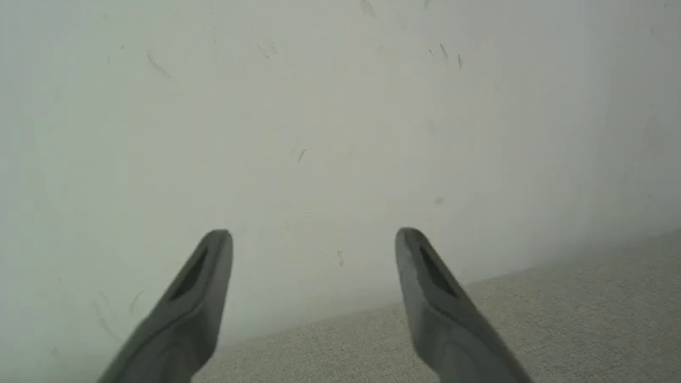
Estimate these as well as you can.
Query: Which one is deeper in the image, the spot at (645, 95) or the spot at (82, 134)?
(A) the spot at (645, 95)
(B) the spot at (82, 134)
Result: (A) the spot at (645, 95)
Query: From the camera, how far is the pale wall @ (299, 56)?
(A) 62.3 cm
(B) 38.4 cm
(C) 23.7 cm
Result: (B) 38.4 cm
Query: Distance from the spot at (645, 95) to the pale wall @ (299, 56)?
(A) 43.8 cm
(B) 77.7 cm
(C) 24.7 cm
Result: (A) 43.8 cm
Query: How far does the camera sit from the spot at (236, 88)?
(A) 81.6 cm
(B) 8.2 cm
(C) 17.6 cm
(D) 37.9 cm
Result: (D) 37.9 cm
Query: How far off is the spot at (34, 160) from whoever took this picture?
(A) 35.2 cm
(B) 55.7 cm
(C) 22.2 cm
(D) 14.0 cm
Result: (A) 35.2 cm
Query: So how far is the spot at (104, 69) from the spot at (82, 134)?
(A) 23.6 cm
(B) 6.1 cm
(C) 12.0 cm
(D) 46.3 cm
Result: (B) 6.1 cm
Query: Estimate, in the real 3D scene, the distance from the spot at (34, 160) to the spot at (166, 180).
(A) 11.1 cm
(B) 30.4 cm
(C) 18.4 cm
(D) 6.7 cm
Result: (A) 11.1 cm
Query: Let me check the distance from the spot at (236, 88) to the spot at (154, 100).
(A) 13.2 cm
(B) 7.3 cm
Result: (B) 7.3 cm
